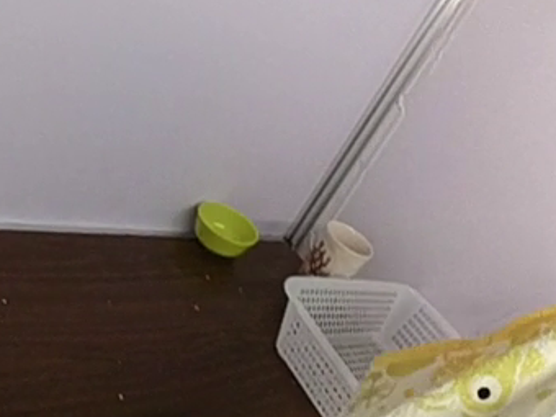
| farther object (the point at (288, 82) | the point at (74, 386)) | the point at (288, 82) |
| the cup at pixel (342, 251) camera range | 0.87 meters |
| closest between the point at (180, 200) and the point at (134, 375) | the point at (134, 375) |
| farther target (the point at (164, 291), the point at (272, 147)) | the point at (272, 147) |
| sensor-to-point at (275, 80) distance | 0.86 meters |
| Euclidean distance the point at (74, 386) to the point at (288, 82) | 0.57 meters |
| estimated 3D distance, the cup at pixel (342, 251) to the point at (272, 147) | 0.22 meters |
